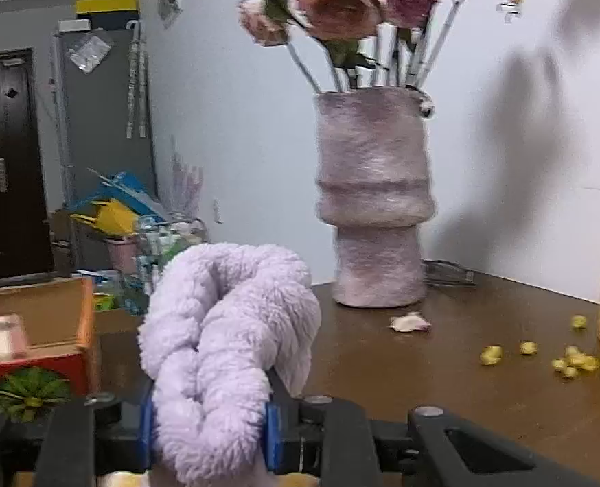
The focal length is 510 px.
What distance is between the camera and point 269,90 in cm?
135.4

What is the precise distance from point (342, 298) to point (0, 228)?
177.01 inches

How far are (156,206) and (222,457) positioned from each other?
8.003 feet

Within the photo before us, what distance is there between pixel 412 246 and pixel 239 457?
502mm

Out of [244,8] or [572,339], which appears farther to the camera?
[244,8]

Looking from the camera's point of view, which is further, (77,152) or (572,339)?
(77,152)

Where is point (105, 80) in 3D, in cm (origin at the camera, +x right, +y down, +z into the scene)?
(-113.1, -98.8, 278.7)

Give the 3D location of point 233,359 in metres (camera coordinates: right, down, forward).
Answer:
(-0.016, 0.028, 0.120)

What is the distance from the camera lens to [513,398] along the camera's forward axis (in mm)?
343

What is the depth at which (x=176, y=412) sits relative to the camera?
0.105 meters

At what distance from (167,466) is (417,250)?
0.519 meters

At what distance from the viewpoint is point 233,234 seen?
1.787m

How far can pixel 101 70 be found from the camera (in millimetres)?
2766

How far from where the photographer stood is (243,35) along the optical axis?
145.4 centimetres

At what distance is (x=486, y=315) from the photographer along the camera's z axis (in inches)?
20.61

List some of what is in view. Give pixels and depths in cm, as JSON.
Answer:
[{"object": "fluffy lilac cloth", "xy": [225, 338], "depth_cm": 12.7}]

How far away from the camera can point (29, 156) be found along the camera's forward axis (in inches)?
164.00

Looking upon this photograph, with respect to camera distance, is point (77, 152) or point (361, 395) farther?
point (77, 152)
